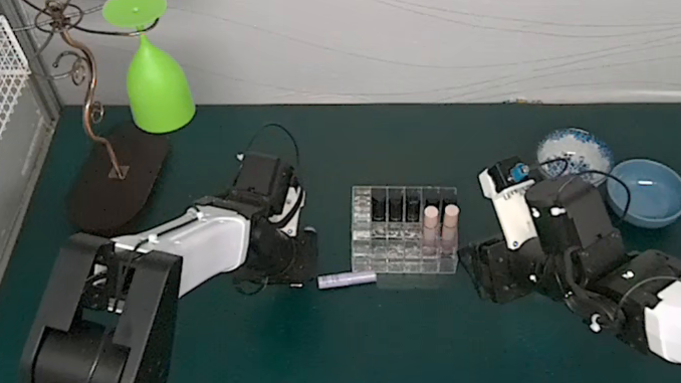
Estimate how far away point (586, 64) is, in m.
1.21
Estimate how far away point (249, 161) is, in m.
0.85
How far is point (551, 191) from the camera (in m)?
0.69
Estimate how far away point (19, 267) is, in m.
1.04
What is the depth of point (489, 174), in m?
0.79
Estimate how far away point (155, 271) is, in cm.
55.1
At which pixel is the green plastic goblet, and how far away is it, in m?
(161, 99), 0.938 m
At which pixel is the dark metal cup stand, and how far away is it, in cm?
(118, 182), 111.4 cm
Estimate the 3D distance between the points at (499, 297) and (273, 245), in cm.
25.2
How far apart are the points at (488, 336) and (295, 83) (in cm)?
52.8
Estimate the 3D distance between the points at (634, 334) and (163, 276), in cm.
38.5
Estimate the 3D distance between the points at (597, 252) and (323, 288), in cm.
44.0
